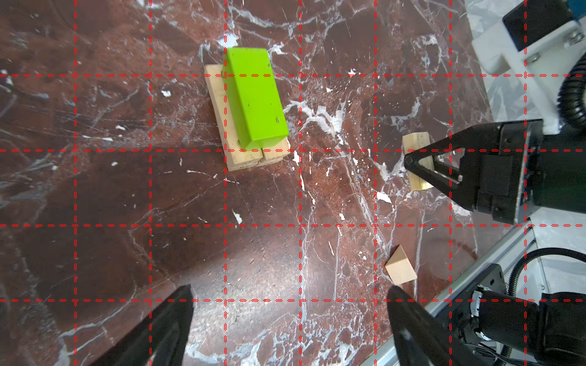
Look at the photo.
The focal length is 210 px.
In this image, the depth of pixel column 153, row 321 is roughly 7.2 cm.
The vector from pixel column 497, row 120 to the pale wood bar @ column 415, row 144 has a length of 41.5 cm.
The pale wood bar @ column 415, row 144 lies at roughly 23.2 cm from the camera.
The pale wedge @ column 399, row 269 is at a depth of 25.3 cm.
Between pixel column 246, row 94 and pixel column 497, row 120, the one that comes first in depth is pixel column 246, row 94.
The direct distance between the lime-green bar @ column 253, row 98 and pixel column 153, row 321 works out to 12.2 cm.
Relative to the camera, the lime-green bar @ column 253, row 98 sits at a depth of 13.9 cm.
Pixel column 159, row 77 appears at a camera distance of 16.9 cm.
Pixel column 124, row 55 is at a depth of 16.0 cm.
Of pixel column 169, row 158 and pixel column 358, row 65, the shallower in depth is pixel column 169, row 158.
